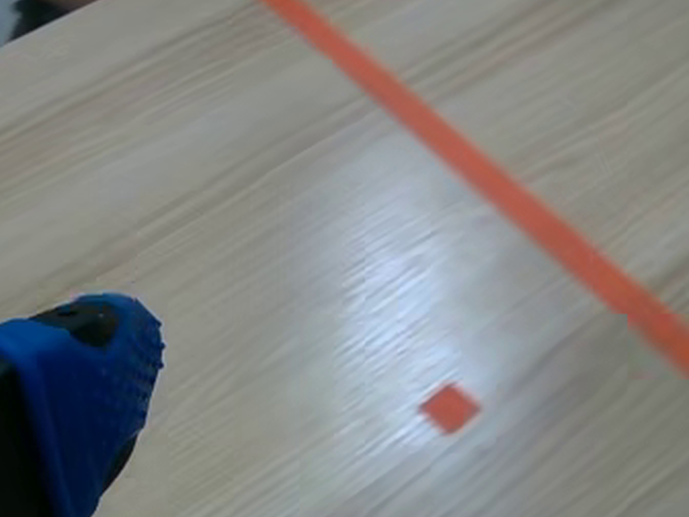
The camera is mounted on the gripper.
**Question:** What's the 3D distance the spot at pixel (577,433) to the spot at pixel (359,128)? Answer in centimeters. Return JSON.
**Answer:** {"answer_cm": 21.2}

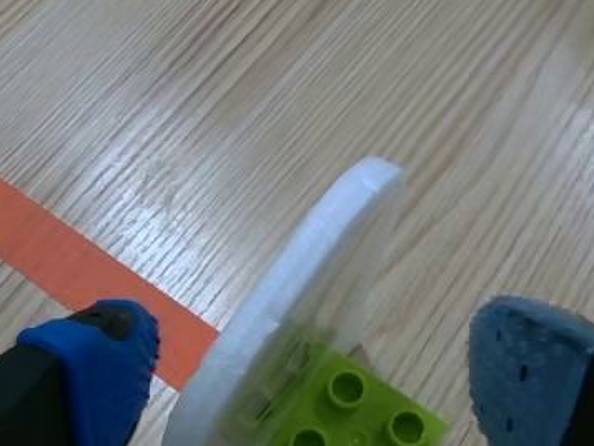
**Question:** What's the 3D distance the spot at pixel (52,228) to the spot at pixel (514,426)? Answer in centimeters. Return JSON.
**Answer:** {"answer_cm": 14.5}

